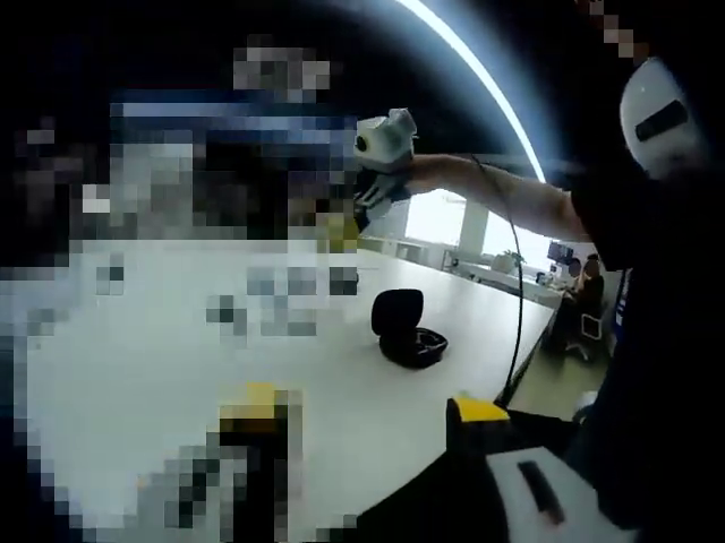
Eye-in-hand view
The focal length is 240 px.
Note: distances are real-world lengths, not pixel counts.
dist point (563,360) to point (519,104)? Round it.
about 3.0 m
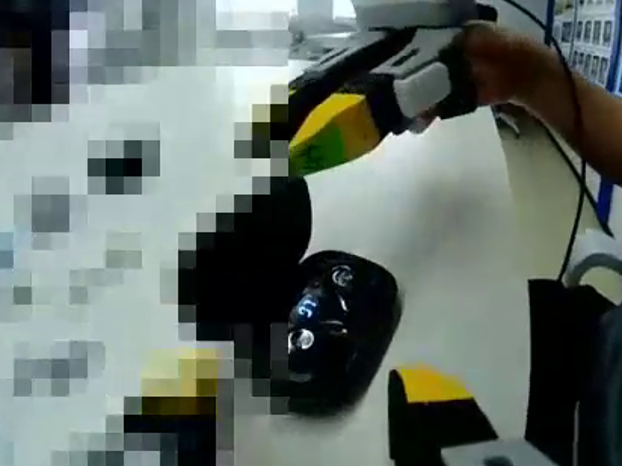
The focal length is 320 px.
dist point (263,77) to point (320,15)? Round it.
about 4.1 m
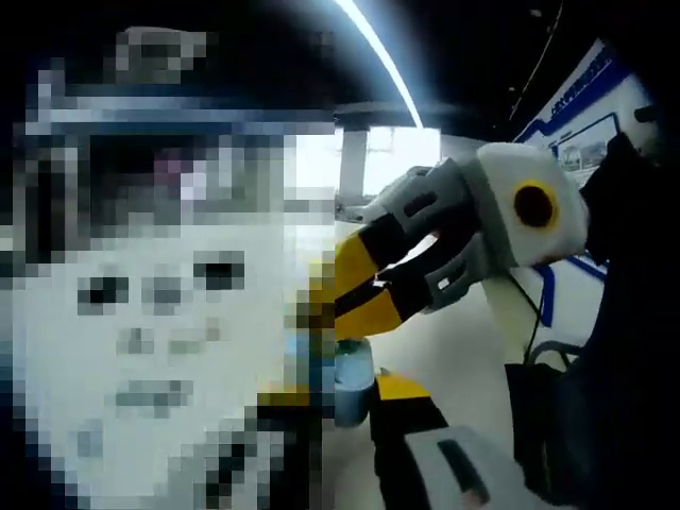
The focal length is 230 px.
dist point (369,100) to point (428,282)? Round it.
about 4.4 m
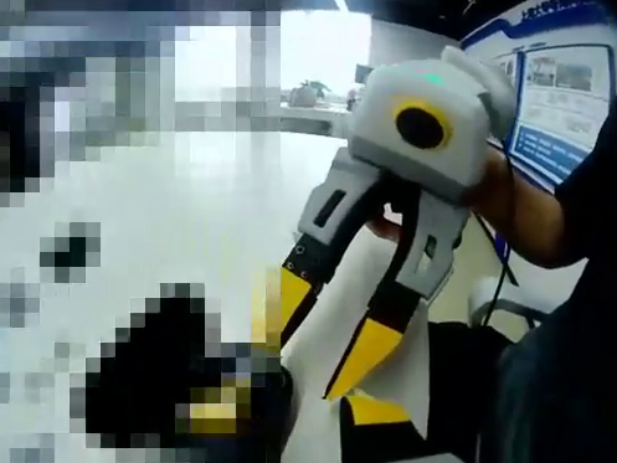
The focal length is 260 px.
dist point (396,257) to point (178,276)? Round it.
about 0.2 m
